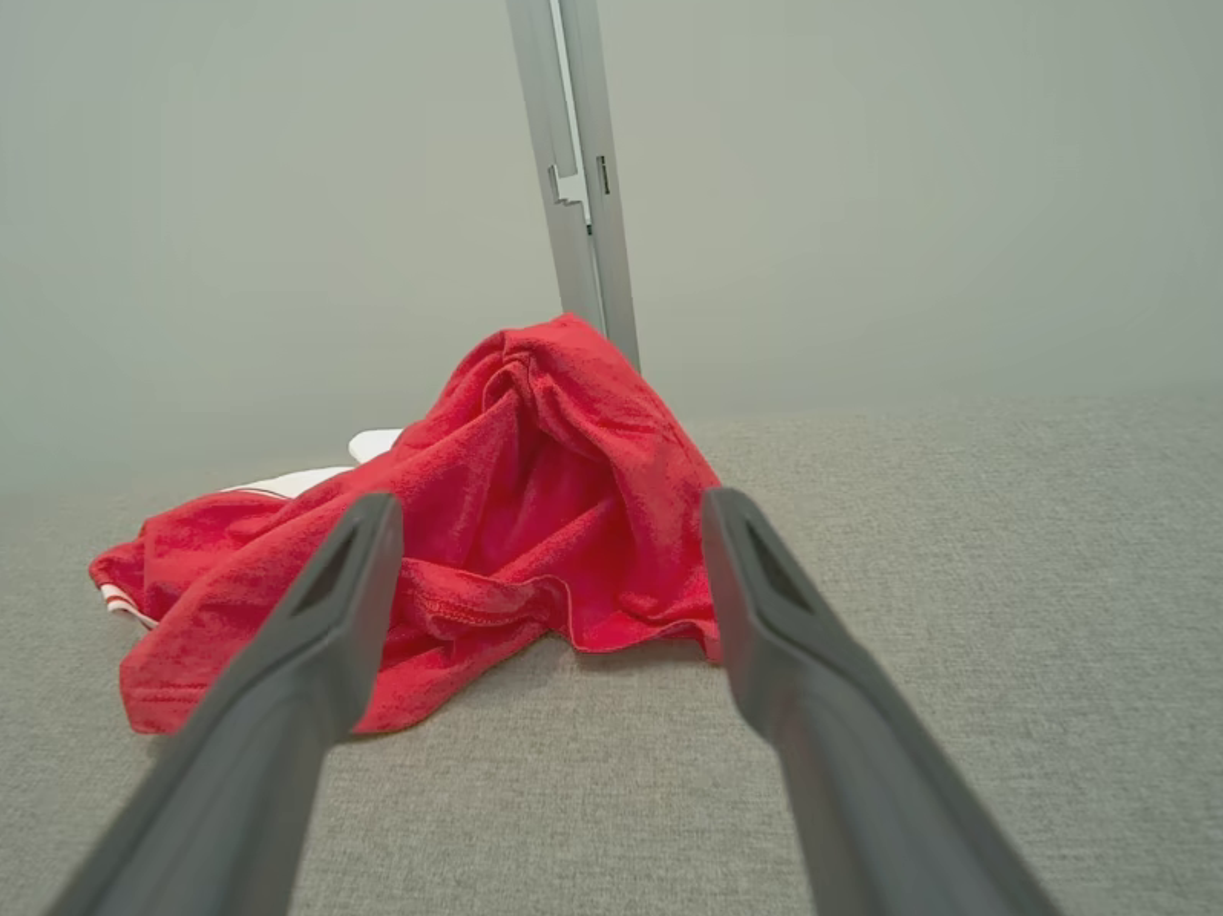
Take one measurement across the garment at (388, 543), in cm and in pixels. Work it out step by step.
Real size ≈ 26.3 cm
Opposite edges: (112, 605), (713, 471)
Size in the image = √((713 - 112)² + (605 - 471)²) = 616 px
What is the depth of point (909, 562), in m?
0.311
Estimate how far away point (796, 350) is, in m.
0.752
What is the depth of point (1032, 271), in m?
0.675
